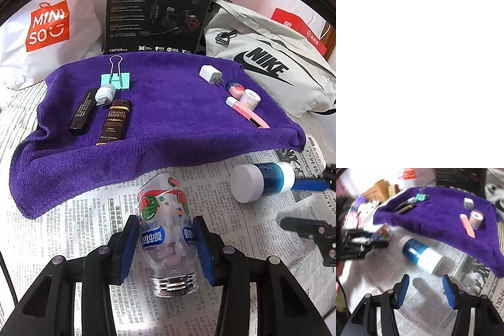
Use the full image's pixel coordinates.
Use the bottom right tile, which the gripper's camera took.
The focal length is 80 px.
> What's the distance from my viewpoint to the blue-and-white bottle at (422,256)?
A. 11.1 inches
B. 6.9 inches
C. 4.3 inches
C
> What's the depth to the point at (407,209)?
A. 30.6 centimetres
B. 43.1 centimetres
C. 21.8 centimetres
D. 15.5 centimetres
C
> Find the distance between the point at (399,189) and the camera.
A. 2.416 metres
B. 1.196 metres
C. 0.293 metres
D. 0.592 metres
D
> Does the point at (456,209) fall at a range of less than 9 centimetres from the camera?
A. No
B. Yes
A
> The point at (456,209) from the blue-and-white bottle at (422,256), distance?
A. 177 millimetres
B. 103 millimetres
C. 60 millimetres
A
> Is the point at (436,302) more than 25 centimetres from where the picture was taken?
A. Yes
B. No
B
